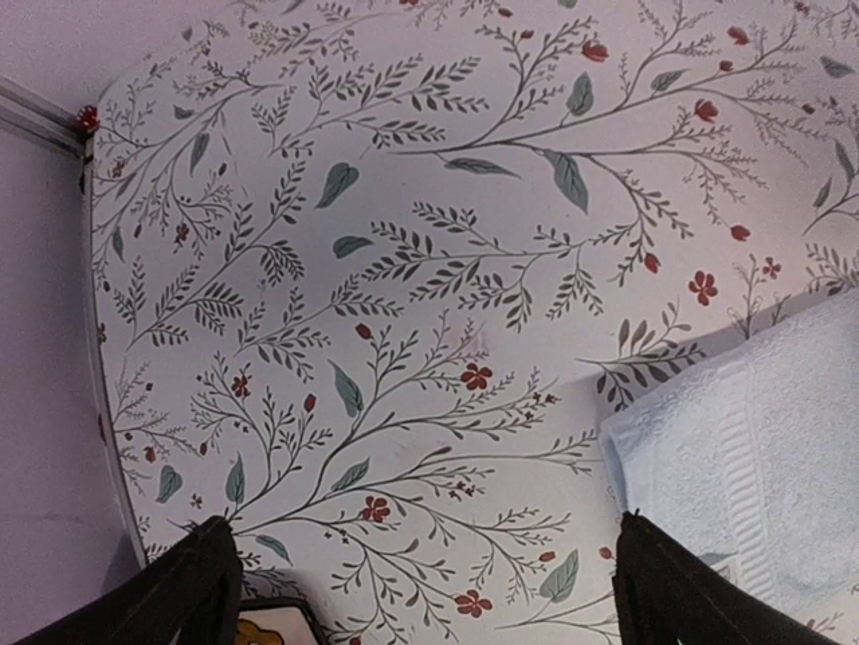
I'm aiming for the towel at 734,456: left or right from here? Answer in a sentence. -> With the gripper as reference, the towel at 734,456 sits to the right.
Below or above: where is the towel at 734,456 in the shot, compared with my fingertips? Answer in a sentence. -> In the shot, the towel at 734,456 is above the fingertips.
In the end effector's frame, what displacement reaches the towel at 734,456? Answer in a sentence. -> Go 16.0 cm to the right, 6.2 cm down and 8.2 cm forward.
